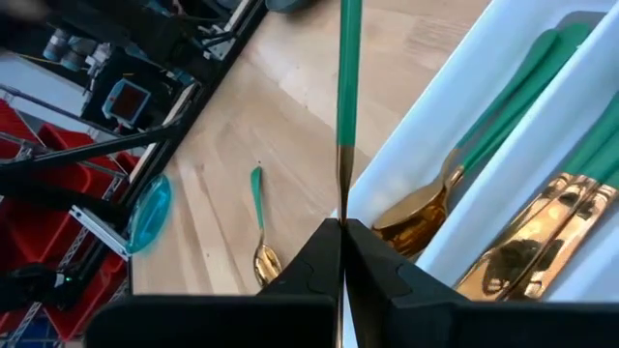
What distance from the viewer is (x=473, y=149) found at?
0.204 meters

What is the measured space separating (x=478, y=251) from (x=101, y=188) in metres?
1.657

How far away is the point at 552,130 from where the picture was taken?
0.551 ft

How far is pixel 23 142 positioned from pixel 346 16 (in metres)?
1.620

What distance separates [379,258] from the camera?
7.5cm

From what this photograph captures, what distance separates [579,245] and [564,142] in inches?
2.24

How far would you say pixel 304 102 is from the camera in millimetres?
388

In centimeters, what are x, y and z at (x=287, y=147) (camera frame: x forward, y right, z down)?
(37.4, -2.8, -3.4)

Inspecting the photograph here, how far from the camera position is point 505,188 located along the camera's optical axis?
0.174 meters

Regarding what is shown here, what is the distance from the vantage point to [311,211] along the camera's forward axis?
306 millimetres

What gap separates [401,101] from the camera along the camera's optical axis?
0.281m

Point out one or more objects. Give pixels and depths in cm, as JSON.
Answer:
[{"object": "loose spoon", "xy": [266, 261], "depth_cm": 31.4}]

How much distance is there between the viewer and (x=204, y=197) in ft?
1.548

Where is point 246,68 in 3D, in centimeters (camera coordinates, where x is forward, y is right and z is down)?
(55.6, -11.5, -19.2)

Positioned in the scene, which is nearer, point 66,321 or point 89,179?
point 89,179

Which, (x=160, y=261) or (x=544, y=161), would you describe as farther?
(x=160, y=261)

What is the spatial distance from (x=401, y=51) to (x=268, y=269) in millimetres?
251

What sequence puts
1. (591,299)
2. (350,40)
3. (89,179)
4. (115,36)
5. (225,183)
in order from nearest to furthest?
(350,40) → (591,299) → (225,183) → (115,36) → (89,179)
